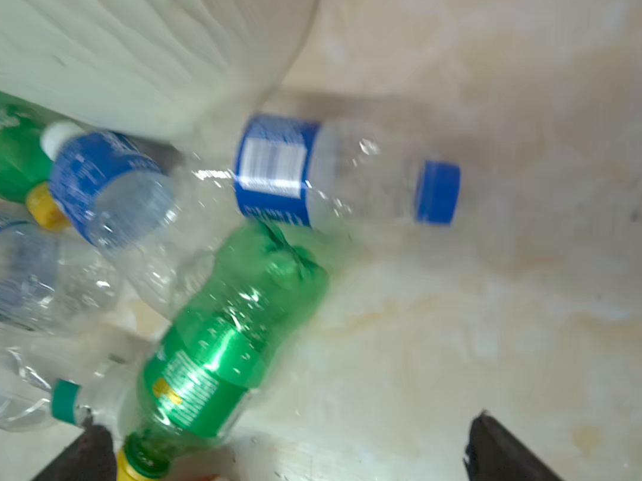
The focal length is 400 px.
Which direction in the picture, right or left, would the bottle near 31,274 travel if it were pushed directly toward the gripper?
Right
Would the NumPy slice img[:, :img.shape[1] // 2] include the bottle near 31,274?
Yes
